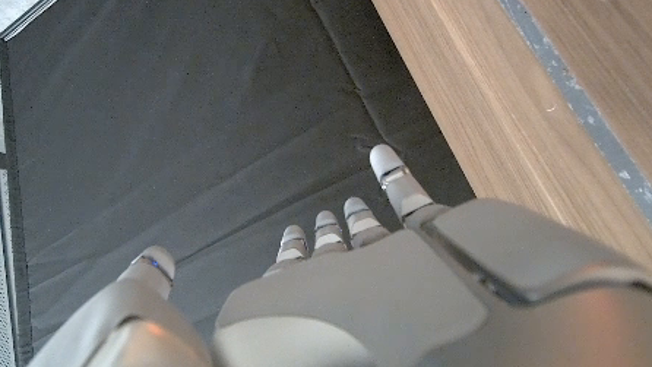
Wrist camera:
Operator: How far back from the surface at (440, 127) is the surface at (151, 132) along the optical axis? I need it in inches.
Robot: 3.7 inches.
Operator: What depth would a depth sensor at the camera report for the surface at (620, 79)? I need it in inches.
Robot: Roughly 8.4 inches from the viewpoint.
Operator: If I'm looking through this camera, how far away is the surface at (212, 294)? I need it in inches.
Robot: Looks like 20.7 inches.
Operator: Would you say the surface at (123, 184) lies more than 10 inches from where the camera is? (Y/N)
Robot: Y.
Operator: Relative to the camera, is the surface at (173, 65) nearer than the surface at (534, 92)? (Y/N)
Robot: N.
